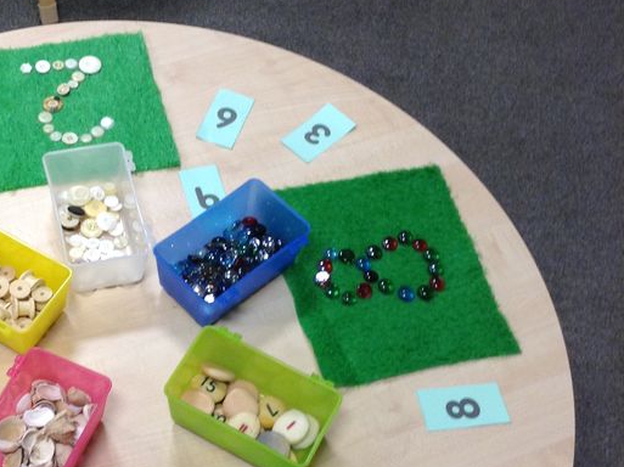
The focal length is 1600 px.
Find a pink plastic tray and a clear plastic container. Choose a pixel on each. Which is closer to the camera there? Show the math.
Pink plastic tray: pixel (4, 405), depth: about 164.5 cm
Clear plastic container: pixel (129, 214), depth: about 181.6 cm
Compare the depths: 164.5 < 181.6
Answer: pink plastic tray
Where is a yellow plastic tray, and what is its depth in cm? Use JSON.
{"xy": [7, 258], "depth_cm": 175.1}
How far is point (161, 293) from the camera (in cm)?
176.2
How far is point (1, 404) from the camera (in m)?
1.639
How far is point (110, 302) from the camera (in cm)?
175.4
